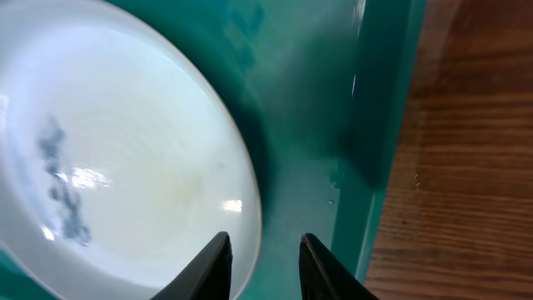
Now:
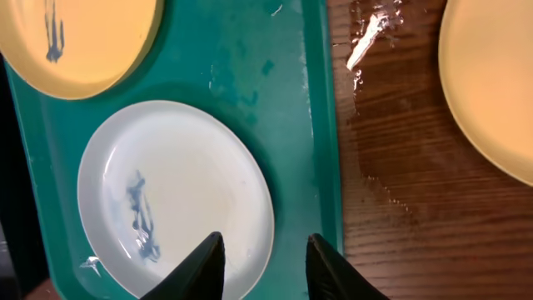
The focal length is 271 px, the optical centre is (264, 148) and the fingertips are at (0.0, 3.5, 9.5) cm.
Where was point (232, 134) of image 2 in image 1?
[208, 85]
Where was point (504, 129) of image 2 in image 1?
out of view
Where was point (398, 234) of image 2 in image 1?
[444, 277]
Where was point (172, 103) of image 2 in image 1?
[102, 6]
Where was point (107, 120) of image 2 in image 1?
out of view
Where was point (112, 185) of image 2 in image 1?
[14, 130]
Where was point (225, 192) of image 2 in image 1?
[189, 174]
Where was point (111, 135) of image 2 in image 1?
[7, 42]
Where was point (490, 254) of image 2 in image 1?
out of view
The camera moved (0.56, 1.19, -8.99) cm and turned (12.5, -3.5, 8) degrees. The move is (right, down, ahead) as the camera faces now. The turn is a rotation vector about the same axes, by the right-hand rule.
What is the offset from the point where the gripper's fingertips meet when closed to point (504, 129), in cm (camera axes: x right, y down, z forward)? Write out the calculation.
Same point in image 1: out of view, so can't triangulate
Depth by eye ≈ 17.1 cm
Right of the camera ≈ 15.4 cm
Down from the camera ≈ -1.2 cm
Offset = (right, down, depth) - fingertips = (15.4, -1.2, 17.1) - (0.0, 3.5, 9.5) = (15.4, -4.7, 7.6) cm
Between the fingers? no
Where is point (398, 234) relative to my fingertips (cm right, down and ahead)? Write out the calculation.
Same point in image 1: (444, 277)
Lens distortion: small
Without the rotation = (444, 277) rotated by (-12.5, 3.5, -8) degrees = (520, 334)
Parallax in x = 520 - 398 = 122 px
Pixels from centre = 520 - 264 = 256 px
Depth = (focal length · move right - pixels from centre · move ahead) / parallax = (271 · 0.56 - 256 · (-8.99)) / 122 = (151.76 - (-2301.44)) / 122 = 2453.2 / 122 = 20.1 cm
Right of the camera ≈ 10.1 cm
Down from the camera ≈ 6.4 cm
Offset = (right, down, depth) - fingertips = (10.1, 6.4, 20.1) - (0.0, 3.5, 9.5) = (10.1, 2.9, 10.6) cm
Between the fingers? no
